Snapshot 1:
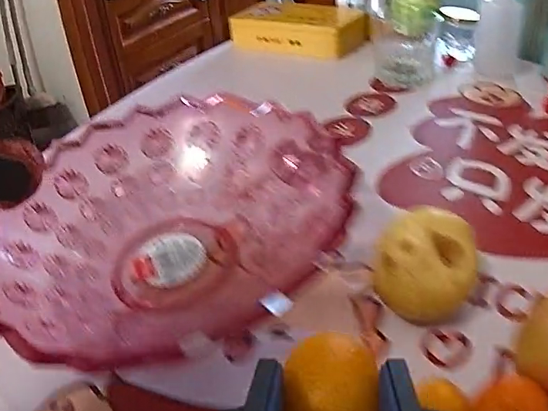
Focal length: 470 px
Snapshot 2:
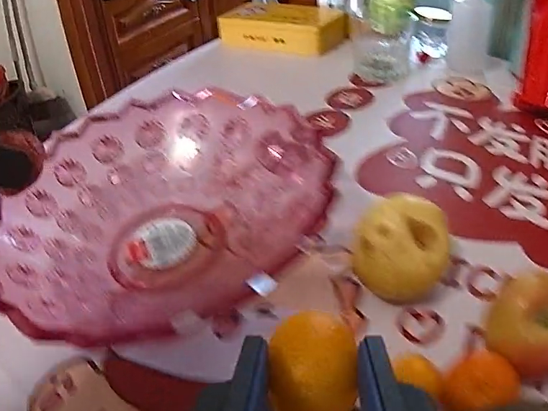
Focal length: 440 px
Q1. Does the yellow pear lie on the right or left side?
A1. right

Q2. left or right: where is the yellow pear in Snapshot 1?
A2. right

